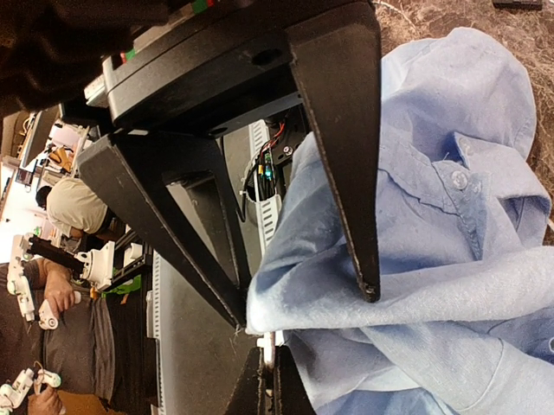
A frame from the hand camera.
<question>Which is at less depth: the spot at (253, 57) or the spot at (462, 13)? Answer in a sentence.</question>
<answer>Comparing the spot at (253, 57) with the spot at (462, 13), the nearer to the camera is the spot at (253, 57).</answer>
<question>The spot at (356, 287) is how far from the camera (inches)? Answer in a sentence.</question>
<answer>By my estimate, the spot at (356, 287) is 3.3 inches from the camera.</answer>
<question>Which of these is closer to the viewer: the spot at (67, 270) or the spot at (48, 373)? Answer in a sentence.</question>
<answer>Depth-wise, of the spot at (67, 270) and the spot at (48, 373), the nearer is the spot at (48, 373).</answer>
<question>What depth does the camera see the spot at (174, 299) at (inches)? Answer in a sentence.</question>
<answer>In this image, the depth of the spot at (174, 299) is roughly 22.5 inches.</answer>
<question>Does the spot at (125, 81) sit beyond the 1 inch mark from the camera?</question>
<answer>Yes.</answer>
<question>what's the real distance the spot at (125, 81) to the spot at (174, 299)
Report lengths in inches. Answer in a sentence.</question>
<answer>The spot at (125, 81) and the spot at (174, 299) are 22.6 inches apart.</answer>
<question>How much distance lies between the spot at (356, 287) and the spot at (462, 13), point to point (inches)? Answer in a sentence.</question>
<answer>A string stretched from the spot at (356, 287) to the spot at (462, 13) would measure 16.6 inches.</answer>
